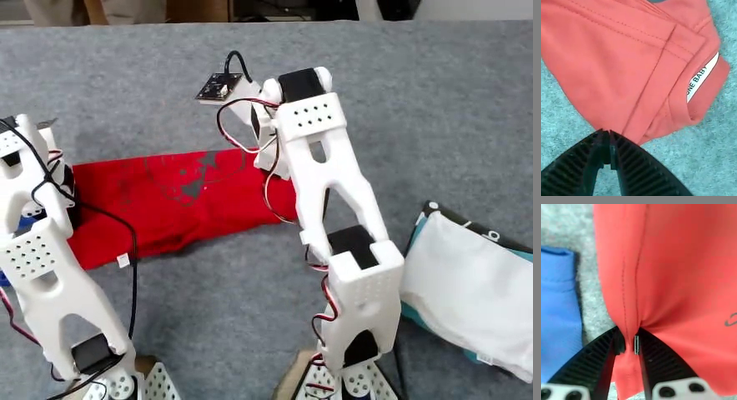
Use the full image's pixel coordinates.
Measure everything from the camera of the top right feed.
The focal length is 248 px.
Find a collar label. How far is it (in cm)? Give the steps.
Pixel: (700, 81)
Endpoints: (686, 95), (717, 52)
Apparent size = √((717 - 686)² + (95 - 52)²) = 53 px
Physical size ≈ 3.8 cm
Depth = focal length · physical size / apparent size = 248 · 3.8 / 53 = 17.8 cm
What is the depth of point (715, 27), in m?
0.179
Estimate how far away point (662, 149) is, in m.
0.228
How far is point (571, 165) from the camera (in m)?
0.105
